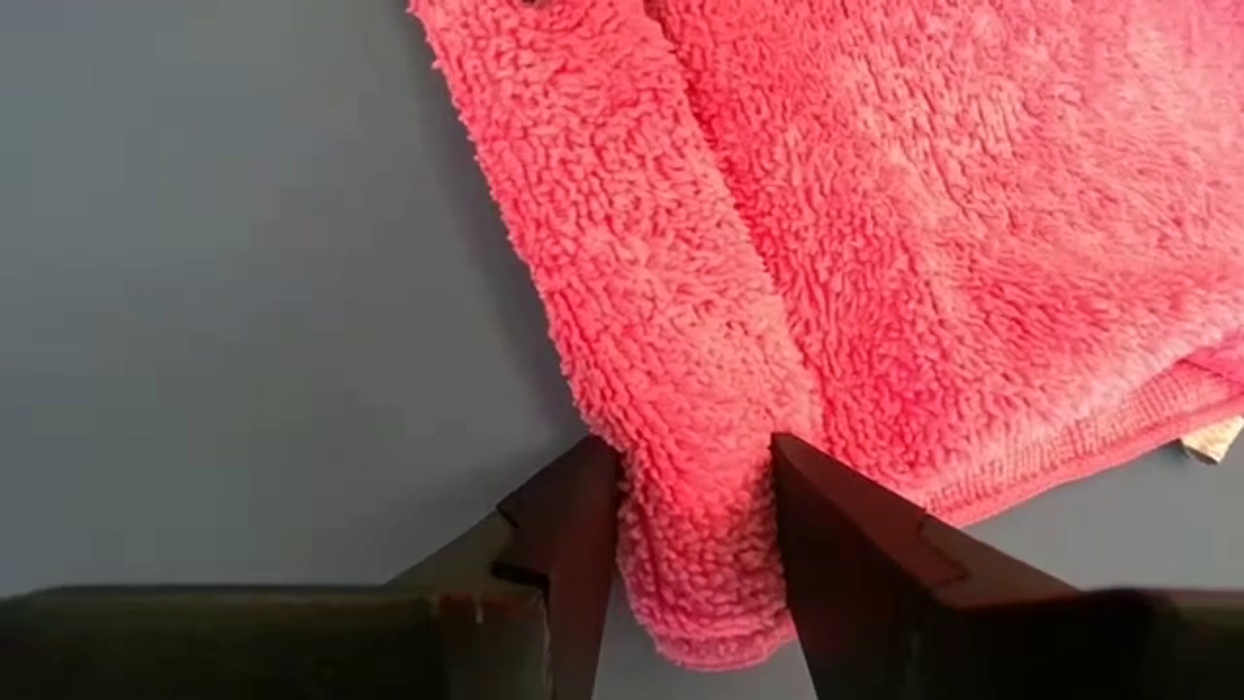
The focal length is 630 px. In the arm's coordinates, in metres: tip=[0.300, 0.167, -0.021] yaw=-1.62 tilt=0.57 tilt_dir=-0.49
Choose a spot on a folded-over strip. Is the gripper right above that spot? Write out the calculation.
Folded-over strip: pixel (702, 525)
Going straight down, the gripper lands at: (683, 460)
Gap right in the image: about 0.000 m
Gap up in the image: about -0.010 m
Image right, in the arm's axes = (cos(yaw), sin(yaw)) = (cos(-1.62), sin(-1.62)) = (-0.049, -0.999)
Image up, in the arm's axes = (-sin(yaw), cos(yaw)) = (0.999, -0.049)
Move = gap right * image right + gap up * image up = 0.000 * (-0.049, -0.999) + (-0.010) * (0.999, -0.049) = (-0.010, 0.000) m
New position = tip + move = (0.300, 0.167) + (-0.010, 0.000) = (0.290, 0.167) m
Distance to move = sqrt((-0.010)^2 + 0.000^2) = 0.010 m
Lined up (within 0.02 m)? 0.010 < 0.02, so yes
